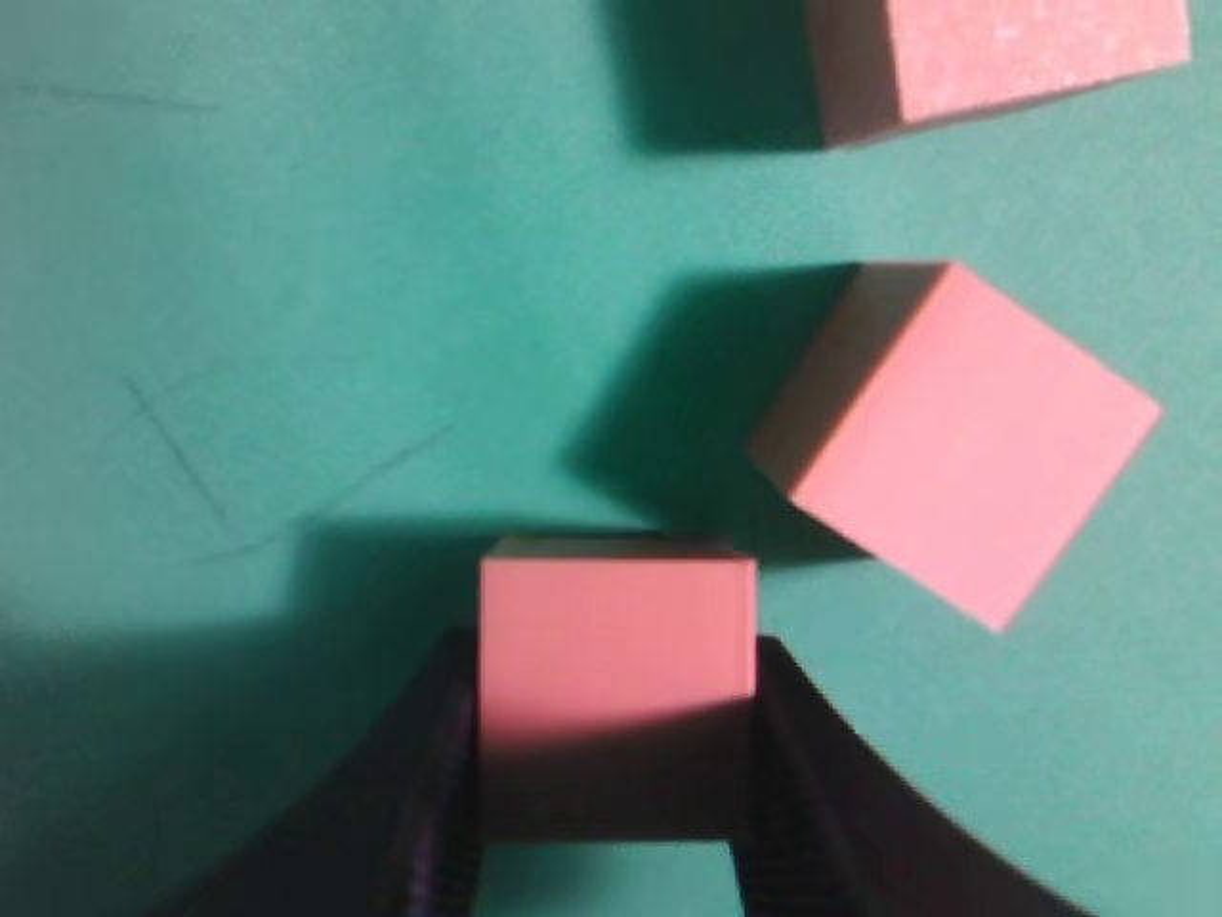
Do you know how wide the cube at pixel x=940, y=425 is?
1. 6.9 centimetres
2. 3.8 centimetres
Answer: 2. 3.8 centimetres
